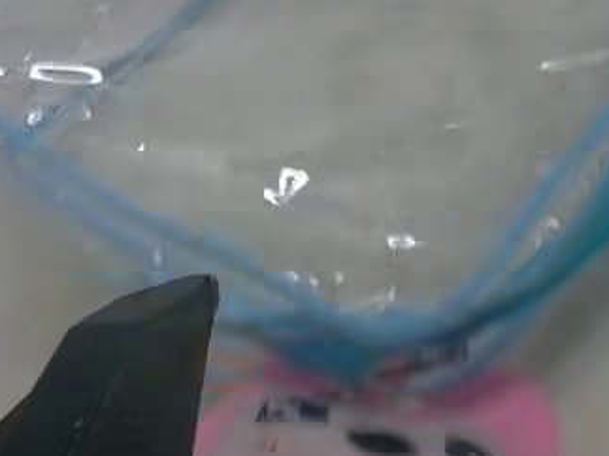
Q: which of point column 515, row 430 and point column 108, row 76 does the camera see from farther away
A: point column 108, row 76
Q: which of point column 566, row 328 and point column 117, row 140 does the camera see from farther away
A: point column 117, row 140
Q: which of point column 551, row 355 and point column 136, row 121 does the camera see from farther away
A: point column 136, row 121
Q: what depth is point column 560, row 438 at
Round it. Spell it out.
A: seventeen centimetres
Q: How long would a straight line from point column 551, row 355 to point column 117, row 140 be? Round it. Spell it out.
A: sixteen centimetres
